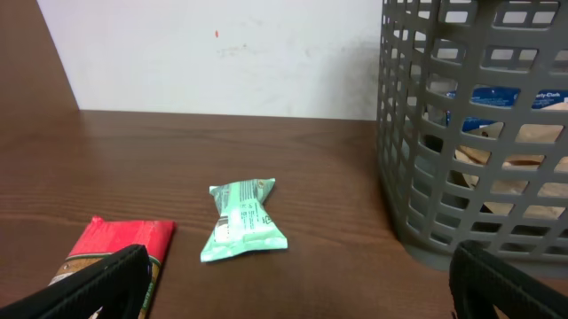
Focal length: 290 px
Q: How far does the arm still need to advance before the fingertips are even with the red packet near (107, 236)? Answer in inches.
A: 6.3 in
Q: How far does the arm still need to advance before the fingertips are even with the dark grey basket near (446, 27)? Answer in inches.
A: 5.0 in
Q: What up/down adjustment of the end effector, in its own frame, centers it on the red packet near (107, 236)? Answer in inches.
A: 5.1 in down
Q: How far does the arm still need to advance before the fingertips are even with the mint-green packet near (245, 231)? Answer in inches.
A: 6.4 in
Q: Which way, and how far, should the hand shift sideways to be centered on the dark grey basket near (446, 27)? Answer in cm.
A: 10.2 cm right
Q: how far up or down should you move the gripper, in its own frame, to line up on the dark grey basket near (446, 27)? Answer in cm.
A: 6.8 cm up
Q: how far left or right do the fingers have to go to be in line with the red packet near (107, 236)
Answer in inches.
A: 7.3 in left
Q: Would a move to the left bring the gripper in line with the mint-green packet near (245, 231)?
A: Yes
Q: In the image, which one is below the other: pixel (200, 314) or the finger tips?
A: Pixel (200, 314)
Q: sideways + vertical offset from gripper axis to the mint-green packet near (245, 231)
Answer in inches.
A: 1.6 in left / 4.9 in down
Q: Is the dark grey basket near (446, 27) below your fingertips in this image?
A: No
